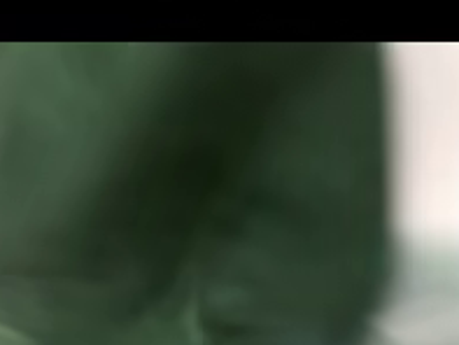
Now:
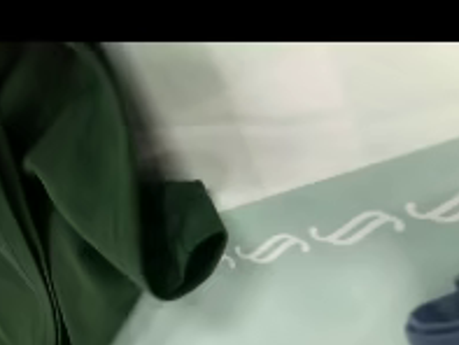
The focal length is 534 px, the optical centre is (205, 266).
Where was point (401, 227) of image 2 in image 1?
out of view
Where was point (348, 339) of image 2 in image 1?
out of view
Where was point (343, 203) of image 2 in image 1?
out of view
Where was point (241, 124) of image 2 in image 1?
out of view
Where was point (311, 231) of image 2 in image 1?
out of view
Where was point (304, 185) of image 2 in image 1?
out of view
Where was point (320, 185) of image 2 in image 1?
out of view
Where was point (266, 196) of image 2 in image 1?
out of view
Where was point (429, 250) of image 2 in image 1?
out of view
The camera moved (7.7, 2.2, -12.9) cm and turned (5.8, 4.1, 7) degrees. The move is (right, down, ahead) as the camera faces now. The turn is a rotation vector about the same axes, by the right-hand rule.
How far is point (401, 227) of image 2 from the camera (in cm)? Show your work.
In image 1: out of view, so can't triangulate
Depth by eye ≈ 18.0 cm
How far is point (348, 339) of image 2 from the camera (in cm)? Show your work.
In image 1: out of view, so can't triangulate
Depth by eye ≈ 21.1 cm
